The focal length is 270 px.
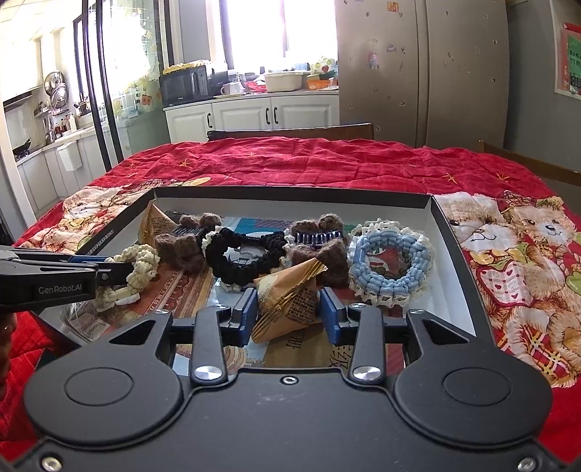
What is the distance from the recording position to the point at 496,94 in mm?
923

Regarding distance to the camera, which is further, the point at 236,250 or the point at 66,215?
the point at 66,215

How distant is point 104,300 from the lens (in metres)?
0.169

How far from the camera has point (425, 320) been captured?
3.09 inches

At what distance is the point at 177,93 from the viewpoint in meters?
1.763

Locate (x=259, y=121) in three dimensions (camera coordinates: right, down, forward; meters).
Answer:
(-0.199, -0.720, 1.720)

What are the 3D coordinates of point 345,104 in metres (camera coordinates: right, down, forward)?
(0.277, -0.606, 1.207)

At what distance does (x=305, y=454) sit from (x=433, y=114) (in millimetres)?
1401

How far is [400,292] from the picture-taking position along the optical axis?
0.158m

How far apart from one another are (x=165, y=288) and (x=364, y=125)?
1.903ft

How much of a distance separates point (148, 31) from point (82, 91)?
1783 mm

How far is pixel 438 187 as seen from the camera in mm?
331

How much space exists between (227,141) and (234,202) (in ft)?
1.079

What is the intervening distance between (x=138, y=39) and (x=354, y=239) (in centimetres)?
237.9

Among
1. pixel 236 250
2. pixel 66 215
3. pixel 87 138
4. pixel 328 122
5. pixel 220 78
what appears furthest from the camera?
pixel 87 138

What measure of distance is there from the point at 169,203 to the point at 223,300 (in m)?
0.171

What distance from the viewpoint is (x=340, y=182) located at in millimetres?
365

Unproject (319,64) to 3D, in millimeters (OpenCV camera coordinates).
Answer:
(211, -1129, 1609)

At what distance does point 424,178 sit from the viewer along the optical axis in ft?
1.175

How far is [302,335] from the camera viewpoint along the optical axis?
16.1cm

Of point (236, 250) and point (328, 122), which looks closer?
point (236, 250)

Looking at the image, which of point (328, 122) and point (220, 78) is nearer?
point (328, 122)

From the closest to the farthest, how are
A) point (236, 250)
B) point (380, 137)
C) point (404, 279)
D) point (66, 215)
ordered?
1. point (404, 279)
2. point (236, 250)
3. point (66, 215)
4. point (380, 137)
